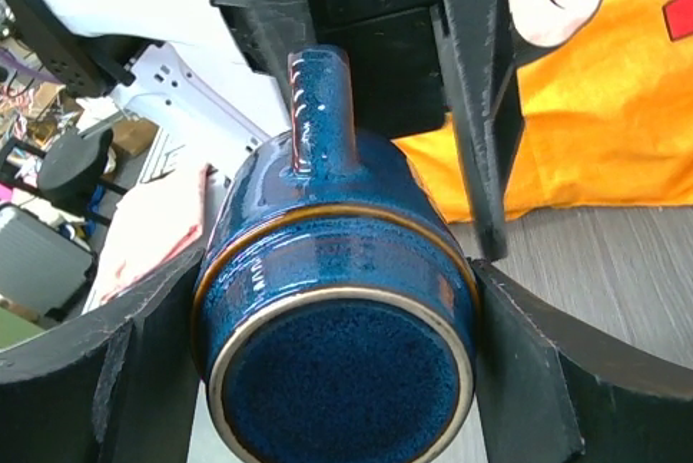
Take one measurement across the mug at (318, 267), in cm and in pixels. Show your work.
Physical span ≈ 5.6 cm
Opposite edges: (205, 262), (473, 275)
Span in pixels = sqrt((473 - 205)^2 + (275 - 262)^2) = 268 px
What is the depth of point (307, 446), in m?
0.112
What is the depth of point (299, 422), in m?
0.110
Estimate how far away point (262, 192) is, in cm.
12.5
